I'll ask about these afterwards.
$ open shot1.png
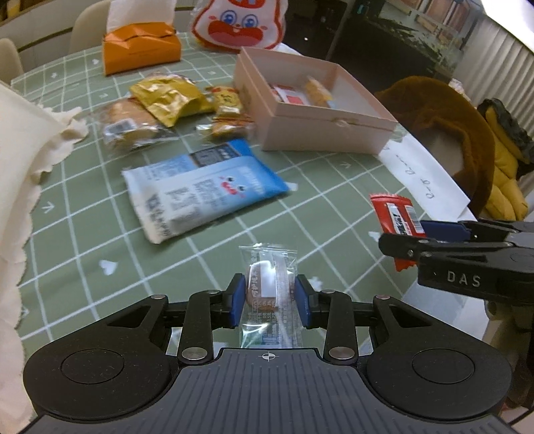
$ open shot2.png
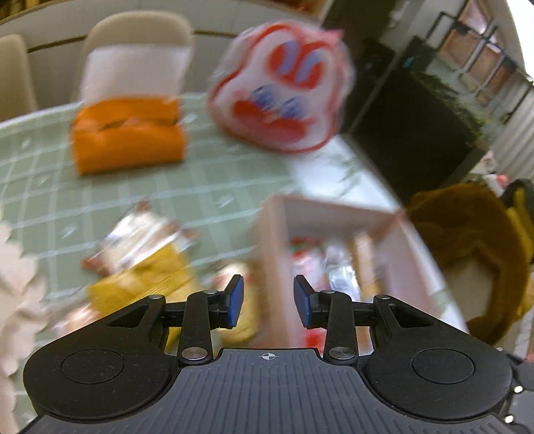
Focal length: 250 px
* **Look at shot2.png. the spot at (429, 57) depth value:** 1.321 m
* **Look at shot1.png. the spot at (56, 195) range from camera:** 0.192 m
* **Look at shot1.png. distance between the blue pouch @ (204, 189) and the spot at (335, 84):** 0.361 m
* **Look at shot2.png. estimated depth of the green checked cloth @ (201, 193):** 0.300 m
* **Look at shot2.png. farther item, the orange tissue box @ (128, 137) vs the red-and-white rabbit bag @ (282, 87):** the red-and-white rabbit bag
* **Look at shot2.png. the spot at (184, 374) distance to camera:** 0.051 m
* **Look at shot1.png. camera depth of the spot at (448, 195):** 0.354 m
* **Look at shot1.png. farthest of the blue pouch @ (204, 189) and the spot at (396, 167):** the spot at (396, 167)
